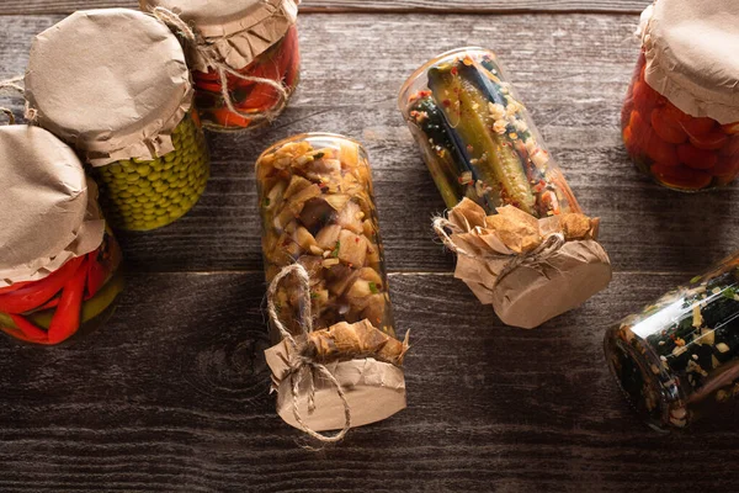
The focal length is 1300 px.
What's your best estimate of how long the brown paper lid wrap @ <526, 260> is, in metres?
=> 0.097 m
Would you mind estimating how wide the jar with green peas @ <122, 112> is, in metres?
=> 0.074 m
Sanity check: how long is the knotted string @ <301, 356> really, in metres?
=> 0.094 m
For the log: distance between the brown paper lid wrap @ <526, 260> and the jar with green peas @ <122, 112>, in metres?
=> 0.227 m
